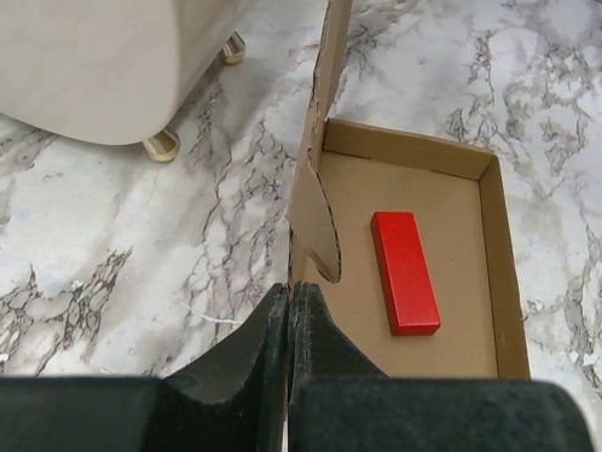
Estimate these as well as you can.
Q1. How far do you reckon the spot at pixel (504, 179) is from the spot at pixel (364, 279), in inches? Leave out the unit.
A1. 6.4

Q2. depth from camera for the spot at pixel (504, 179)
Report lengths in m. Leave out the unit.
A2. 0.384

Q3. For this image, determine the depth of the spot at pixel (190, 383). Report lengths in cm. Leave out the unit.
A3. 7.1

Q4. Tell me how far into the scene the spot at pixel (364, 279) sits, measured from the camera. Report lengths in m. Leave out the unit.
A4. 0.312

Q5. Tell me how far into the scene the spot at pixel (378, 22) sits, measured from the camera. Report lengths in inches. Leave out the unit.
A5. 19.2

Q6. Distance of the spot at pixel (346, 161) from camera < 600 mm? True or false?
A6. true

